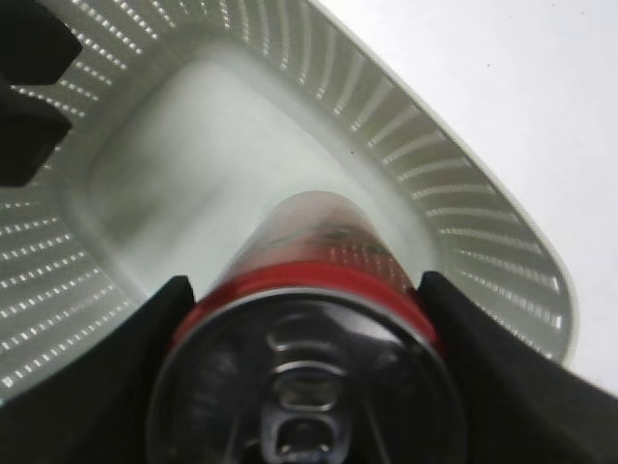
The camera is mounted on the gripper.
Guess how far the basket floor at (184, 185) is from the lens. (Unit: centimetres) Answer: 27cm.
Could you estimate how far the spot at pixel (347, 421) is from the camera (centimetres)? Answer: 8cm.
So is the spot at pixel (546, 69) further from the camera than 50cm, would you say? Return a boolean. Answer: False
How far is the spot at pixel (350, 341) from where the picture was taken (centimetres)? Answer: 8cm.
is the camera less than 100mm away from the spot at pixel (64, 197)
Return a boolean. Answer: False
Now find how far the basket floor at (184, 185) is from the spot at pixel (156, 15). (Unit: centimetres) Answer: 9cm.
